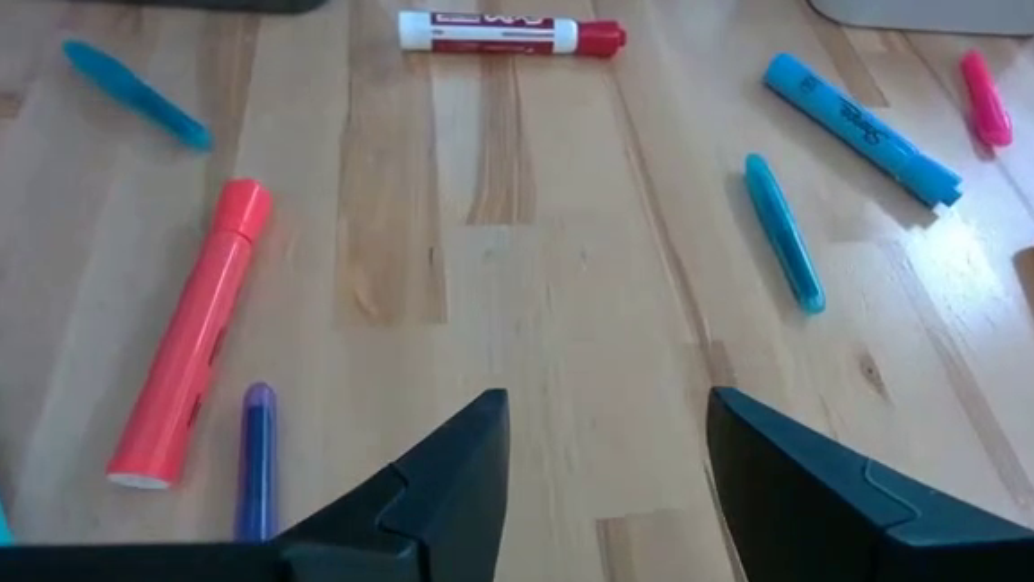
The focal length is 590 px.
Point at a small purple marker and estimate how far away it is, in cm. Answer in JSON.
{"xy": [255, 457], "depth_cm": 18.9}
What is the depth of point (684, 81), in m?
0.328
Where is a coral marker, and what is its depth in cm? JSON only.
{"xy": [182, 342], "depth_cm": 19.7}
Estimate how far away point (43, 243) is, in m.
0.223
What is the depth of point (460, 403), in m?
0.214
